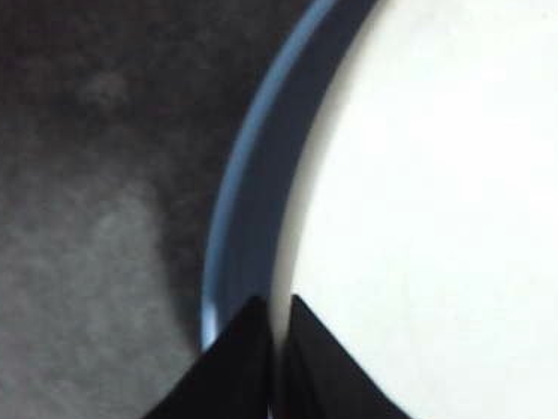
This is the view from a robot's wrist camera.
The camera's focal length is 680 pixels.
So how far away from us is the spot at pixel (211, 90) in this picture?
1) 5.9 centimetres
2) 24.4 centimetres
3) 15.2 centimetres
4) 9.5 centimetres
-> 3
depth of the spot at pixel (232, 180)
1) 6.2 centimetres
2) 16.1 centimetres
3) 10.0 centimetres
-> 2
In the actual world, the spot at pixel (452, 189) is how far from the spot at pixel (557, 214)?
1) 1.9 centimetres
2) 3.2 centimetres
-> 2
